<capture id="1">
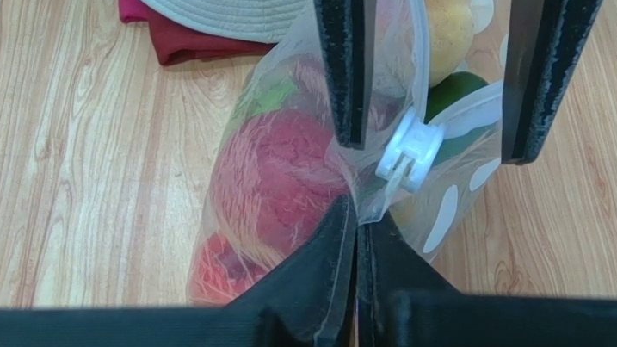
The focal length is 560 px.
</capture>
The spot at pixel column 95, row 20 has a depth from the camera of 42.3 cm.
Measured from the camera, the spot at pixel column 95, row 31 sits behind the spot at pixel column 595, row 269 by 5.8 cm.
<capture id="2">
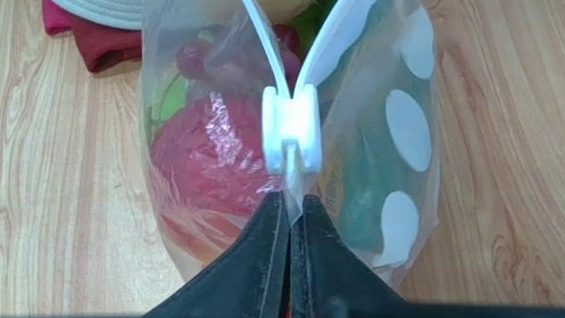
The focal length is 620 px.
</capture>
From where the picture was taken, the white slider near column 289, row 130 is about 14.1 cm away.
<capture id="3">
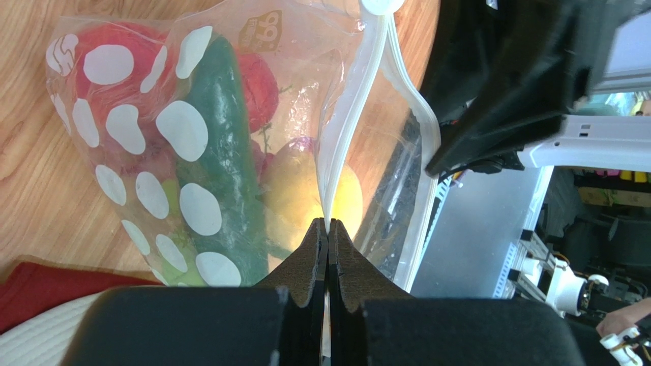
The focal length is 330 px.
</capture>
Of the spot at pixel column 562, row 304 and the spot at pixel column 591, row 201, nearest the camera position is the spot at pixel column 562, row 304.
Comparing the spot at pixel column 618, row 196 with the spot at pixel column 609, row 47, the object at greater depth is the spot at pixel column 618, row 196.
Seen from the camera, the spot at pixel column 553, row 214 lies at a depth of 326.9 cm.
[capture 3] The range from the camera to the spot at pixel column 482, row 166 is 46.7 cm.
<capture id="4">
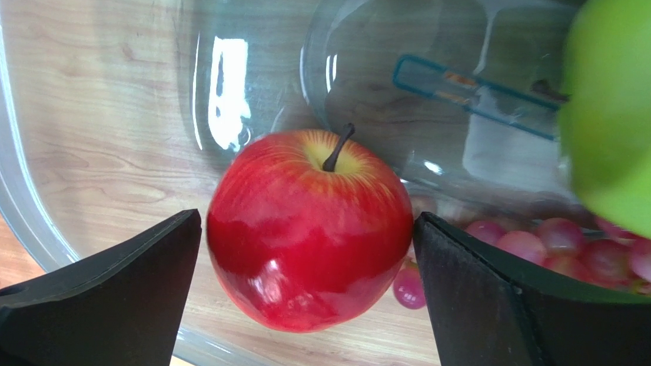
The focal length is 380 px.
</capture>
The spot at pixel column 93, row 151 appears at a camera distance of 21.5 cm.
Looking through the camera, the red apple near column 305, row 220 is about 12.1 cm away.
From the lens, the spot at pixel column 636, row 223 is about 10.6 cm away.
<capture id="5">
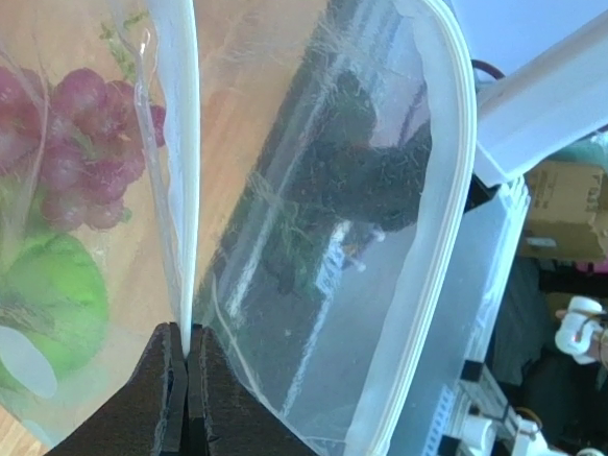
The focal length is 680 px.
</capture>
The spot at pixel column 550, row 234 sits 385.2 cm from the camera.
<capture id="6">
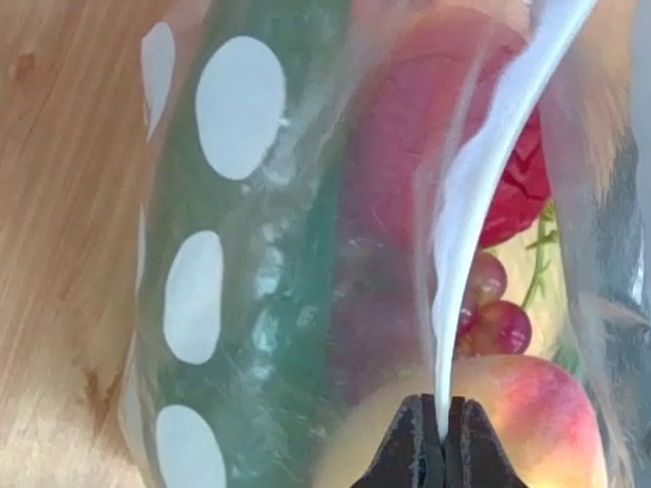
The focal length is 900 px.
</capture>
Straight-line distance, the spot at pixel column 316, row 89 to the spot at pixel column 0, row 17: 17.9 cm.
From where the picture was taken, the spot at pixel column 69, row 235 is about 31.4 cm away.
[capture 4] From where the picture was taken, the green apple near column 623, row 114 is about 9.8 cm away.
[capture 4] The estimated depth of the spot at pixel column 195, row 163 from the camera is 20.6 cm.
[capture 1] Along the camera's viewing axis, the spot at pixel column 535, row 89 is 9.5 cm out.
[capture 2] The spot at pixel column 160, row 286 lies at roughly 34.3 cm from the camera.
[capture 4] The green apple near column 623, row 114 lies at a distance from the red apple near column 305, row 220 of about 8.9 cm.
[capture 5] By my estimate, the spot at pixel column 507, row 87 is 46.3 cm from the camera.
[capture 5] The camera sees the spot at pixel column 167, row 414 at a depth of 9.3 cm.
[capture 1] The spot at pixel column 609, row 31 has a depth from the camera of 43.9 cm.
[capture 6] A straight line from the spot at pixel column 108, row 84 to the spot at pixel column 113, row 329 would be 8.3 cm long.
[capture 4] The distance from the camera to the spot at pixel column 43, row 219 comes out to 24.7 cm.
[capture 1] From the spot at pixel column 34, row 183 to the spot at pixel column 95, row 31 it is 12.3 cm.
